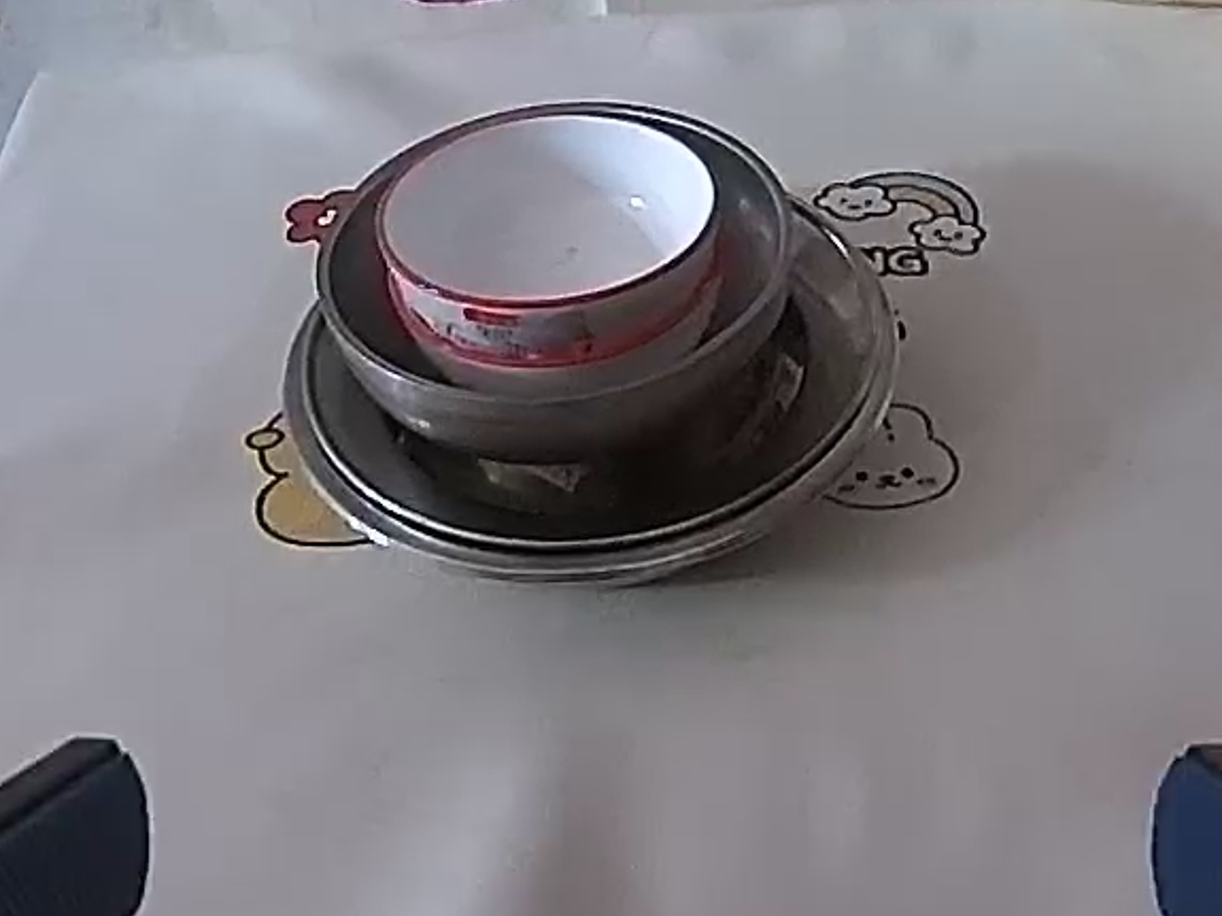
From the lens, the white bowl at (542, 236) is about 0.395 meters away.
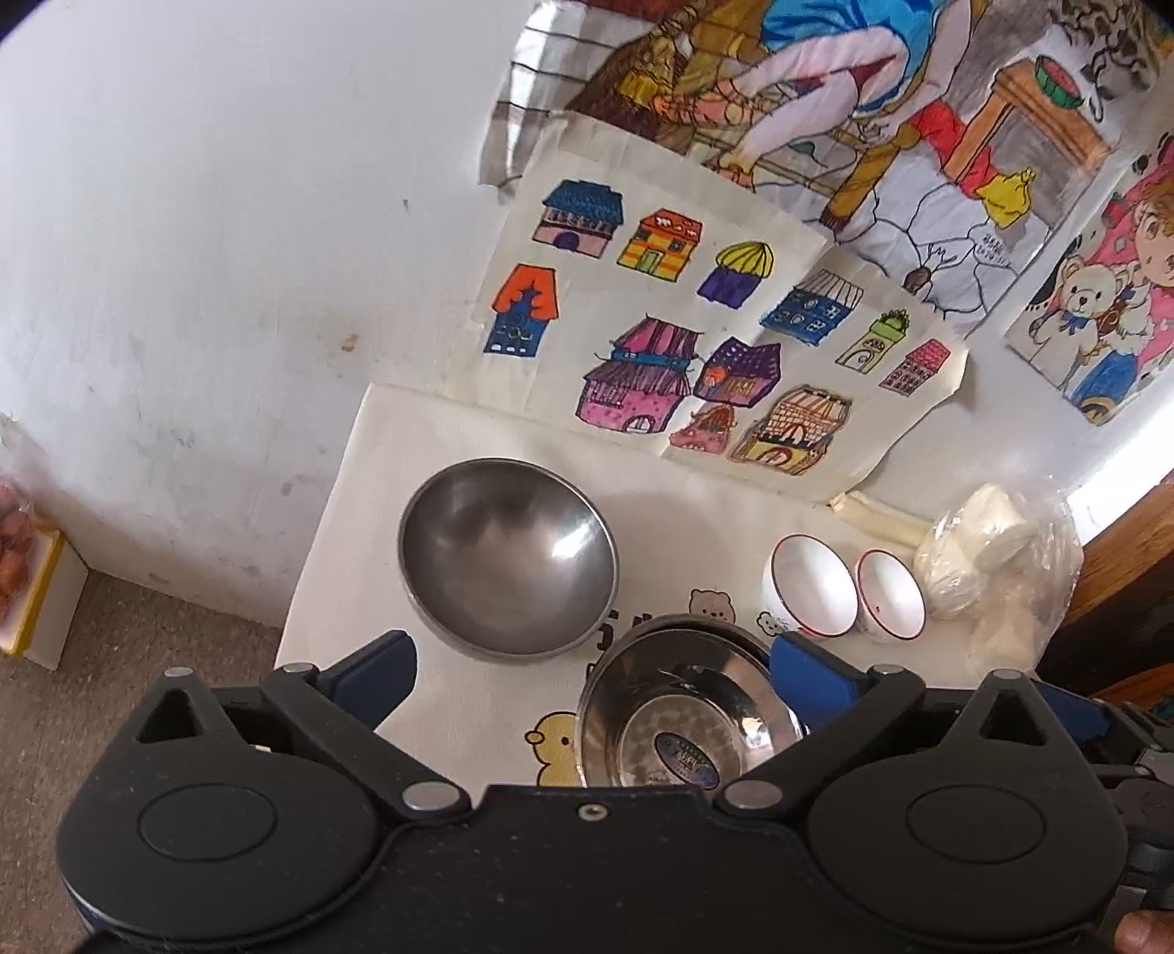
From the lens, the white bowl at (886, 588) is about 0.448 meters away.
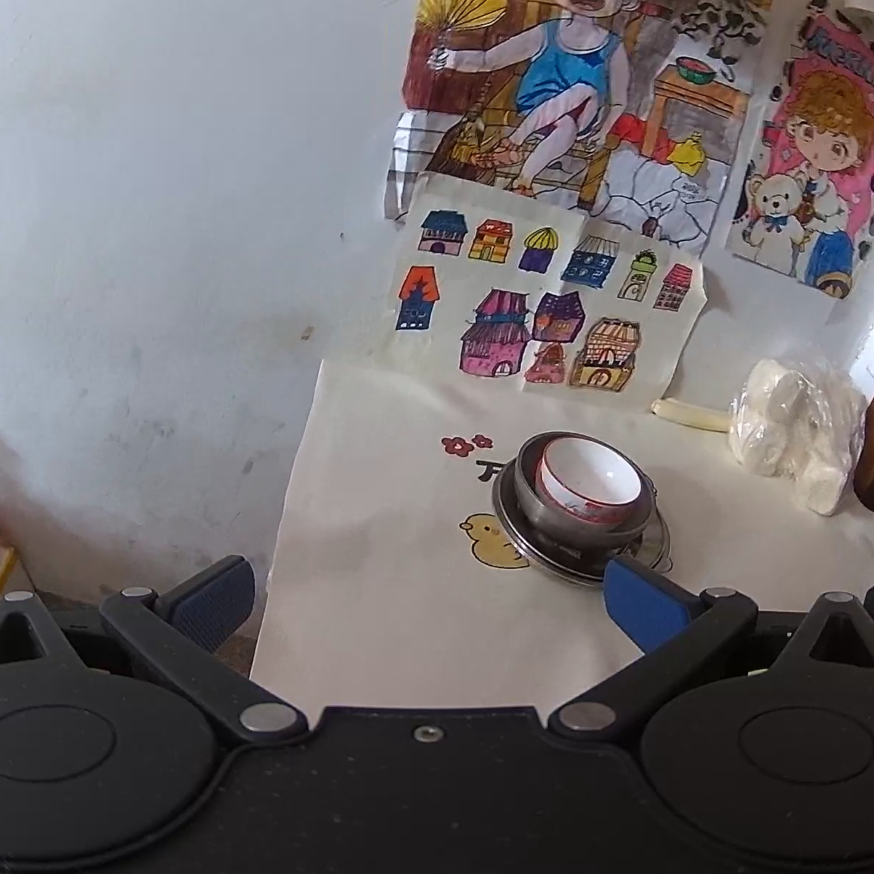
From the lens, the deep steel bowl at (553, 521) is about 0.399 meters away.
